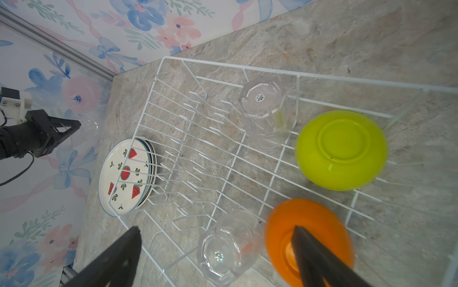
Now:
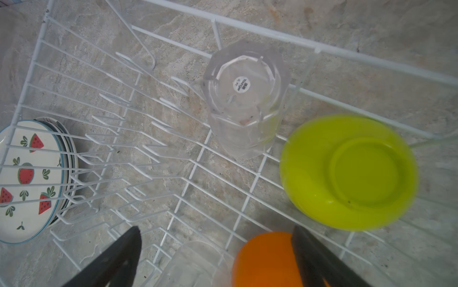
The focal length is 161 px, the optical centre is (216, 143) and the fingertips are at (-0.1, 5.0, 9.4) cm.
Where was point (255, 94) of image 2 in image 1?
[267, 101]
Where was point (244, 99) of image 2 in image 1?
[261, 104]
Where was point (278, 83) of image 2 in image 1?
[279, 94]
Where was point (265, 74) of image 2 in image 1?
[273, 91]
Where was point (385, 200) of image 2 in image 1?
[356, 155]
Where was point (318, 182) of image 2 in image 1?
[312, 149]
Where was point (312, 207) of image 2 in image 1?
[314, 169]
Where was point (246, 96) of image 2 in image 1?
[262, 102]
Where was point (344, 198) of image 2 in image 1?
[328, 156]
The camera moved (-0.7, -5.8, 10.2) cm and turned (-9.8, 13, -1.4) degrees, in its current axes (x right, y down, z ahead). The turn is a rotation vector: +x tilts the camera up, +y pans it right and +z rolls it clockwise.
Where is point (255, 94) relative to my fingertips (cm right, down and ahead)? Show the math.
In image 1: (267, 101)
Lens distortion: small
Without the rotation = (267, 101) rotated by (9.8, -13, 1.4) degrees = (232, 73)
Parallax in x = 232 - 255 = -23 px
Pixels from centre = 232 - 216 = 16 px
Depth = (focal length * move right - pixels from centre * move ahead) / parallax = (161 * (-0.7) - 16 * 10.2) / (-23) = (-112.7 - 163.2) / (-23) = -275.9 / (-23) = 12.0 cm
Right of the camera ~ 2.9 cm
Down from the camera ~ -3.4 cm
From the fingertips = (right, down, depth) - fingertips = (2.9, -3.4, 12.0) - (-0.1, 5.0, 9.4) = (3.0, -8.4, 2.6) cm
Between the fingers? no
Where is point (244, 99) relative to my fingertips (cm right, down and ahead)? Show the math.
In image 1: (261, 104)
Lens distortion: small, but non-square pixels can throw off triangulation
Estimated depth ~ 12.0 cm
Right of the camera ~ 2.1 cm
Down from the camera ~ -3.1 cm
From the fingertips = (right, down, depth) - fingertips = (2.1, -3.1, 12.0) - (-0.1, 5.0, 9.4) = (2.2, -8.1, 2.6) cm
Between the fingers? no
